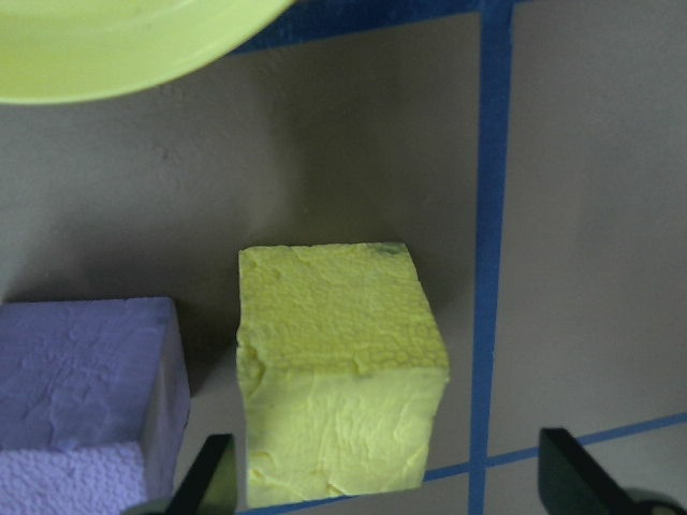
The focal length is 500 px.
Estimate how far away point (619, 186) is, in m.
0.185
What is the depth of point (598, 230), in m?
0.196
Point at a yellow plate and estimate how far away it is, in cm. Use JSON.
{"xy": [68, 50], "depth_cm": 12.3}
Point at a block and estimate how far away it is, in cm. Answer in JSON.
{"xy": [341, 358], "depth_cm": 13.5}
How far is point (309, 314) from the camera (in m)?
0.149
